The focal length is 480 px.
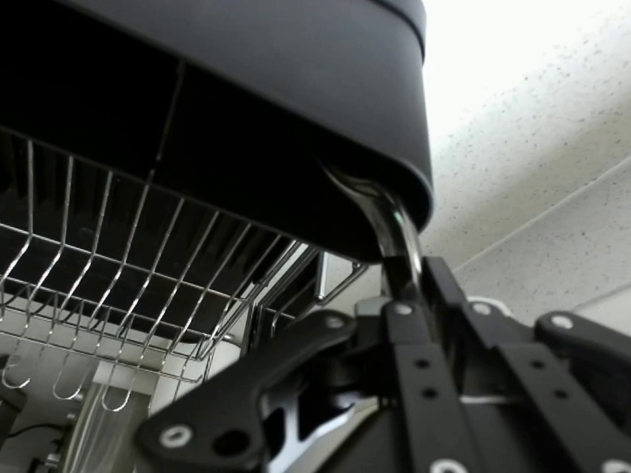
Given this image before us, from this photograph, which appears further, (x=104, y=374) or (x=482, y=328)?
(x=104, y=374)

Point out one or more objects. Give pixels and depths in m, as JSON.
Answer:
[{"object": "shiny metal utensil", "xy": [390, 219], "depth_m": 0.166}]

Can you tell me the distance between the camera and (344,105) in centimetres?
16.1

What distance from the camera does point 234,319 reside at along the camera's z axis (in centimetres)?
47.7

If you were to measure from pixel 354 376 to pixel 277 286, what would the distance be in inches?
12.10

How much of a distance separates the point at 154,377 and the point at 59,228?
51.0 centimetres

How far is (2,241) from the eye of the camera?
0.41 m

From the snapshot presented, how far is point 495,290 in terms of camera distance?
469 mm

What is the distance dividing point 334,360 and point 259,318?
1.120 ft

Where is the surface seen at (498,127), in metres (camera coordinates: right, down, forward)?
(0.145, -0.086, 0.378)

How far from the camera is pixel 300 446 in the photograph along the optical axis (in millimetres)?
109

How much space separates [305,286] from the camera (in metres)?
0.43

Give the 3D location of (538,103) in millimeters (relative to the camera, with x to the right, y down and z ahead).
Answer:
(166, -99, 357)

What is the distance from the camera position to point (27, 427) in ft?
3.91

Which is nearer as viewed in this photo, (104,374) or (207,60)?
(207,60)

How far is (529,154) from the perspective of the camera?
397mm

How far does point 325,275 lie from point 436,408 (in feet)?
0.76

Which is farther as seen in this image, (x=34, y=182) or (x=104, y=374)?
(x=104, y=374)
